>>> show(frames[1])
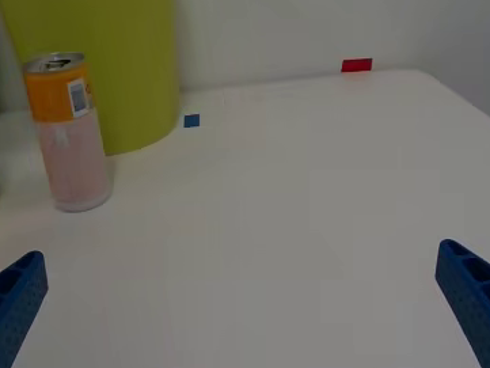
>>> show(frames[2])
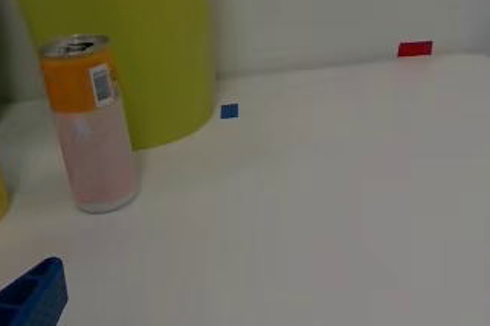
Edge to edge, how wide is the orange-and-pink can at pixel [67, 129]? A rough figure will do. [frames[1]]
5 centimetres.
